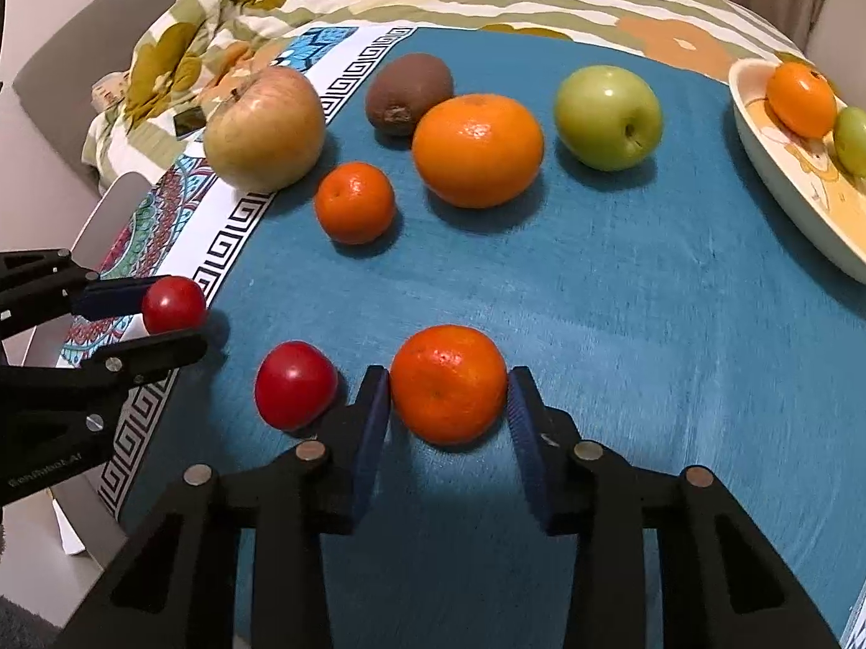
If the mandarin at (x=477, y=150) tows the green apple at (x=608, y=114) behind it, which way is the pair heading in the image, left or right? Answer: Left
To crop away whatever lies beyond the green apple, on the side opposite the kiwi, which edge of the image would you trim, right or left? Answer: Right
